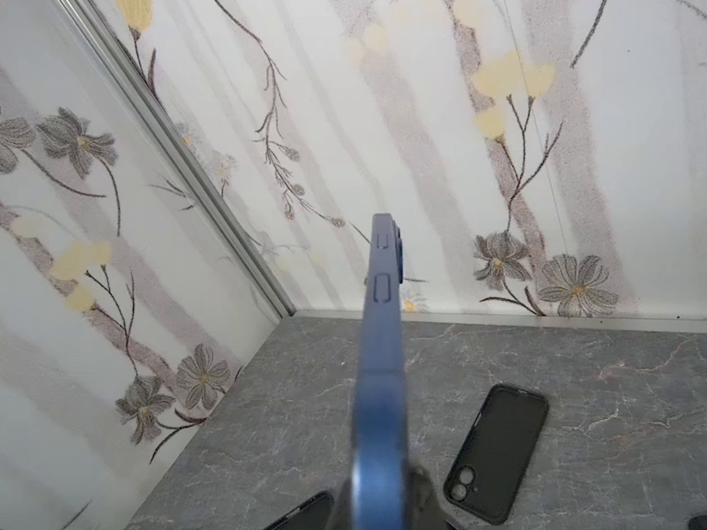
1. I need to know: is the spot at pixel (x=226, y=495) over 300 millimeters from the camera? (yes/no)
yes
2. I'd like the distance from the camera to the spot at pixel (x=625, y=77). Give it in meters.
0.424 meters
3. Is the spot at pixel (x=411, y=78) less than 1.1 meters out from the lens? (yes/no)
yes
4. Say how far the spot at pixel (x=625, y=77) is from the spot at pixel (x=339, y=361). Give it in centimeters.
55.2 centimeters
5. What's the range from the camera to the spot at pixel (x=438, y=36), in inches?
19.4 inches
